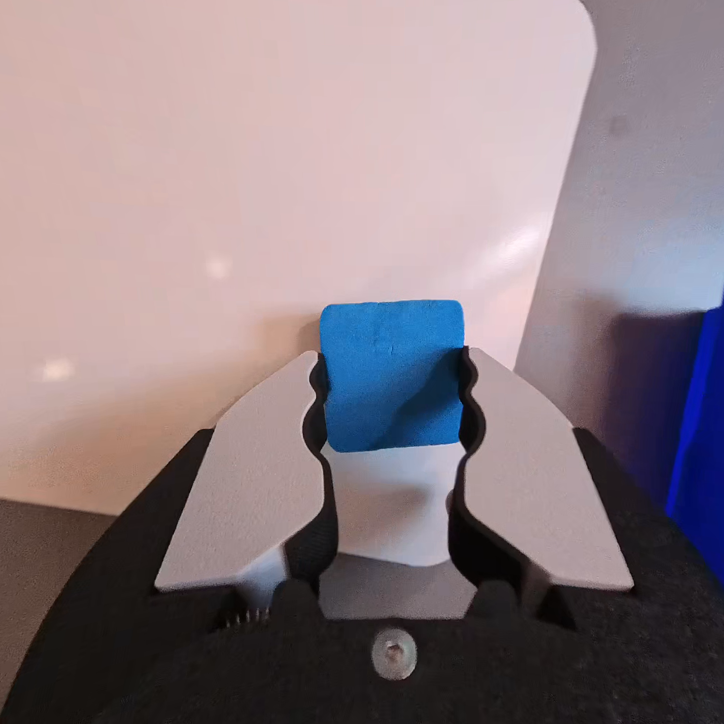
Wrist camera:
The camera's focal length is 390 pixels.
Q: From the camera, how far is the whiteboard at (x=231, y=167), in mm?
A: 149
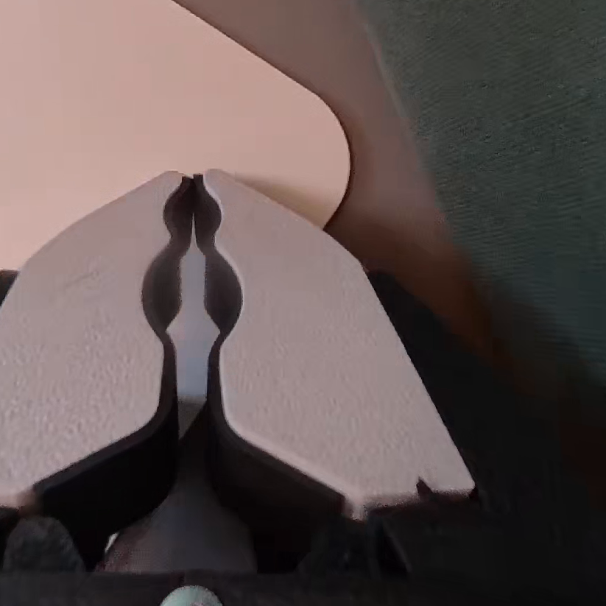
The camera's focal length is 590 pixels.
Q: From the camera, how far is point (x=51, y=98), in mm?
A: 138
